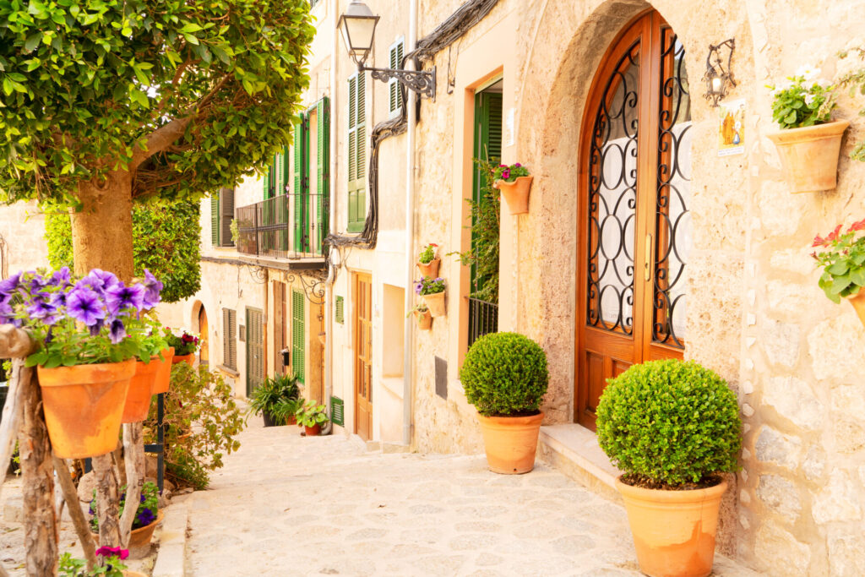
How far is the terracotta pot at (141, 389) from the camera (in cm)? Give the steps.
Edges: (153, 357), (135, 422)
Actual span ≈ 28.3 cm
Apparent span = sqrt((153 - 135)^2 + (422 - 357)^2) = 67 px
Focal length ≈ 770 px
Distance from the camera = focal length * actual span / apparent span = 770 * 28.3 / 67 = 325.2 cm
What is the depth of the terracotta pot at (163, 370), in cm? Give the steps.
Edges: (169, 347), (159, 393)
Actual span ≈ 24.4 cm
Apparent span = sqrt((169 - 159)^2 + (393 - 347)^2) = 47 px
Distance from the camera = focal length * actual span / apparent span = 770 * 24.4 / 47 = 399.7 cm
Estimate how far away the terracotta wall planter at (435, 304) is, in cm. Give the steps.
Edges: (434, 293), (434, 317)
Actual span ≈ 23.8 cm
Apparent span = 317 - 293 = 24 px
Distance from the camera = focal length * actual span / apparent span = 770 * 23.8 / 24 = 763.6 cm
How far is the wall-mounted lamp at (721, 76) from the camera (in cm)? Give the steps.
Edges: (716, 44), (717, 105)
Actual span ≈ 27.6 cm
Apparent span = sqrt((717 - 716)^2 + (105 - 44)^2) = 61 px
Distance from the camera = focal length * actual span / apparent span = 770 * 27.6 / 61 = 348.4 cm
